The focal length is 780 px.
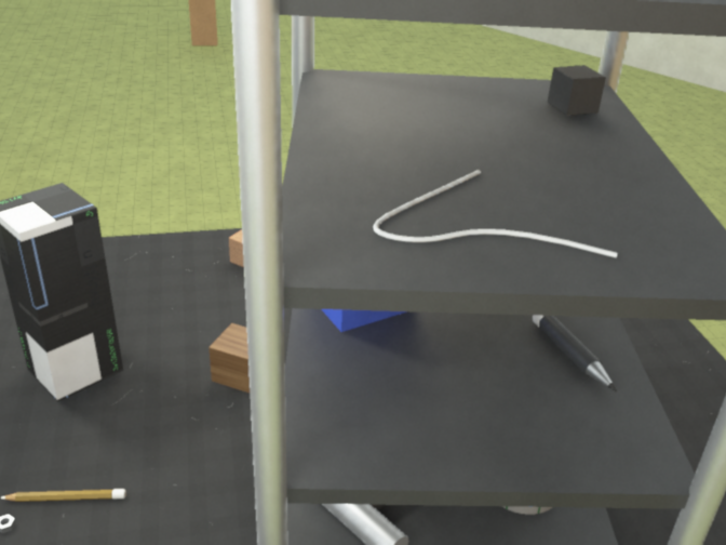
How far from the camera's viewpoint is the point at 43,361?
0.80 metres

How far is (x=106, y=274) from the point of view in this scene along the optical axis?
789mm

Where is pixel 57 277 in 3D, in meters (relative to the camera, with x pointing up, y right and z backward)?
(-0.005, -0.292, -0.751)

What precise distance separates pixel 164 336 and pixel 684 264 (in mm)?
626

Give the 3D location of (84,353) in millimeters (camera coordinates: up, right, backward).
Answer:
(-83, -288, -811)

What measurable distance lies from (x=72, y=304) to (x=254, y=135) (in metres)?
0.49

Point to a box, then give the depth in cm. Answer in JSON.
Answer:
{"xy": [58, 288], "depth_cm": 75.7}

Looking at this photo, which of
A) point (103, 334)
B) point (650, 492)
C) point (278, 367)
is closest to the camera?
point (278, 367)

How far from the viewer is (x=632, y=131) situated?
0.63 metres

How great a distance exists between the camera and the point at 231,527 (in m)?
0.69

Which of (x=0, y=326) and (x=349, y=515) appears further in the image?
(x=0, y=326)

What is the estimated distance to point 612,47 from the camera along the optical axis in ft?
2.32

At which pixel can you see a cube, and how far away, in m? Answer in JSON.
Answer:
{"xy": [576, 90], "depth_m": 0.645}

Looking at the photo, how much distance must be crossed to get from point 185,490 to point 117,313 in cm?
30.3

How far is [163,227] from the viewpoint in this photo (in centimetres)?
243.8

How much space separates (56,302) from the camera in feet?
2.50

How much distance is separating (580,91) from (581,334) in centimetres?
20.6

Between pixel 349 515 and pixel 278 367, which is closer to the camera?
pixel 278 367

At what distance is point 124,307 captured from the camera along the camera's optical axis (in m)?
0.96

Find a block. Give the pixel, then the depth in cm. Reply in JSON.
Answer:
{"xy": [230, 358], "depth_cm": 82.1}
